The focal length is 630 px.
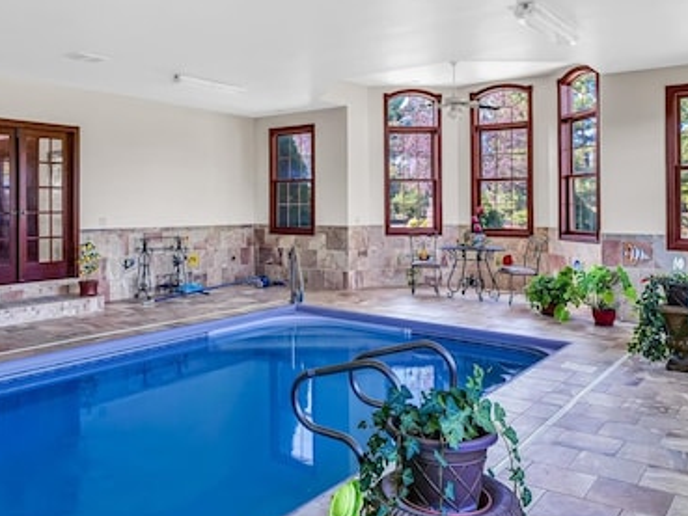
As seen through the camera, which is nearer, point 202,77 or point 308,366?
point 308,366

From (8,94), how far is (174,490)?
6035mm

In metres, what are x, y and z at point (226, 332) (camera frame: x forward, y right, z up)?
(7.54, -1.43, -0.90)

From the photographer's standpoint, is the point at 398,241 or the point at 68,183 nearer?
the point at 68,183

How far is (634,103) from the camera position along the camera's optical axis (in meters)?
7.71

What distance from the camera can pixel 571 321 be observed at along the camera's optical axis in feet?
25.3

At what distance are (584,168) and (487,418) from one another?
7692 millimetres

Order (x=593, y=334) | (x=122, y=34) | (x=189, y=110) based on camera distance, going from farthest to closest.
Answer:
(x=189, y=110) > (x=593, y=334) > (x=122, y=34)

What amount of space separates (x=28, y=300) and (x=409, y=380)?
4.91 meters

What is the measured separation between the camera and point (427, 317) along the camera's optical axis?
7.81 metres

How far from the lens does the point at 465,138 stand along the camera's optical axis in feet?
33.3

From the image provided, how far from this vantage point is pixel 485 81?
9671 mm

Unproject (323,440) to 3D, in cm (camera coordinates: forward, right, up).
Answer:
(450, -16, -129)

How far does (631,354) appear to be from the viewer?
19.7ft

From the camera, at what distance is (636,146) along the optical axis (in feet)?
25.3

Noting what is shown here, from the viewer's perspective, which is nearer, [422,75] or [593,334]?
[593,334]

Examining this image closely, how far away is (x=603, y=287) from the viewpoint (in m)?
7.44

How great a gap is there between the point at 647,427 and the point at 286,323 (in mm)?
4885

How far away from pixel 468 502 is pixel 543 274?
7.05 m

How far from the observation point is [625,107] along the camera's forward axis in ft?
25.5

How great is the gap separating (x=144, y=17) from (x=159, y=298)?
4769 mm

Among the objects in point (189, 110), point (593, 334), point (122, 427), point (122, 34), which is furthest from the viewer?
point (189, 110)

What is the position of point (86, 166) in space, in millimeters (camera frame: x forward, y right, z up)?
(8434, -3581, 1269)
